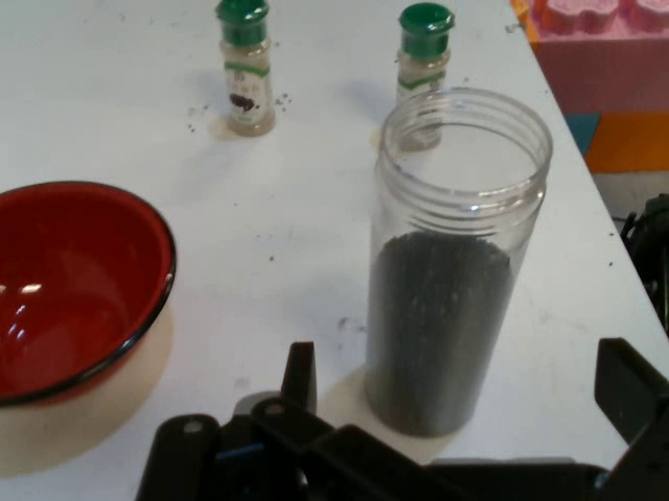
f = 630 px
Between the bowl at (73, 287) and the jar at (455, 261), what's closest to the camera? The jar.
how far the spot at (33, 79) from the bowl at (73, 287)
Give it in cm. 26.8 cm.
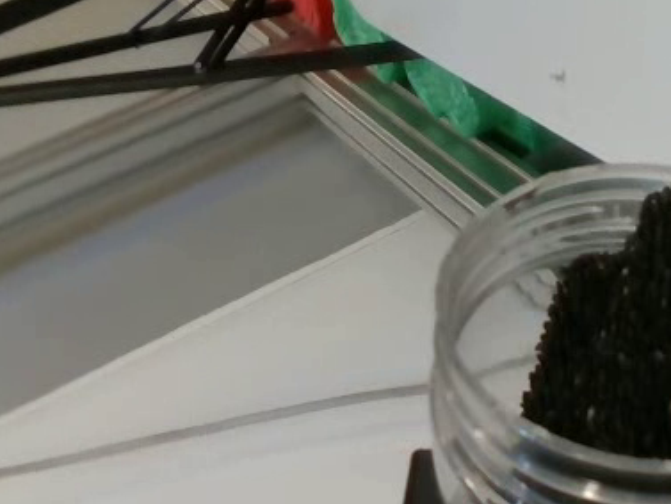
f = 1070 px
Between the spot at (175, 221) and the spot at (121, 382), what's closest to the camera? The spot at (121, 382).
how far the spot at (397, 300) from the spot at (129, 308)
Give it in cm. 24.2 cm.
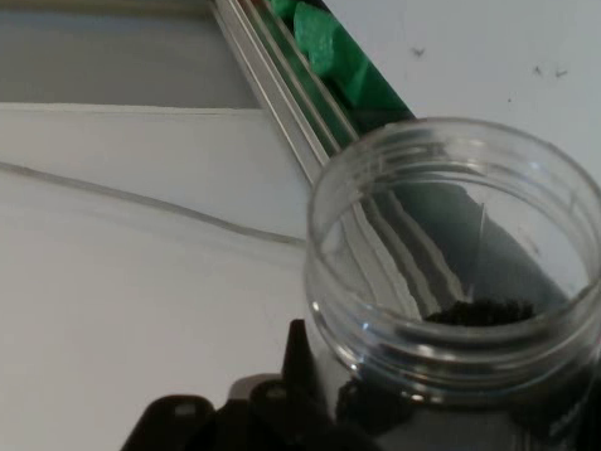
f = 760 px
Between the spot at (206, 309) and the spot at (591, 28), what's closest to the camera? The spot at (591, 28).
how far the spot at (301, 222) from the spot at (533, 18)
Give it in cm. 38.2 cm.
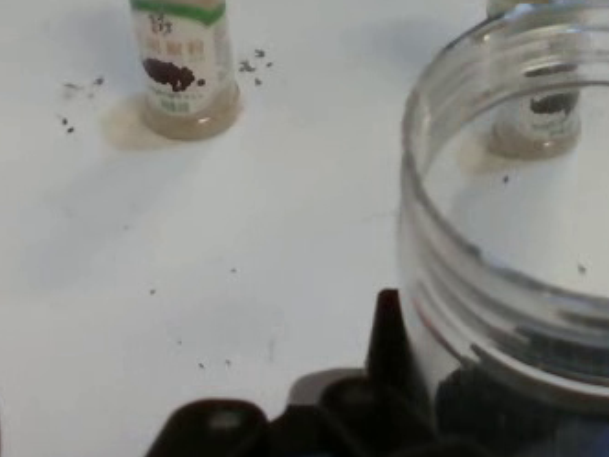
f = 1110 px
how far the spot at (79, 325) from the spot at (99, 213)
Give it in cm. 5.3 cm.
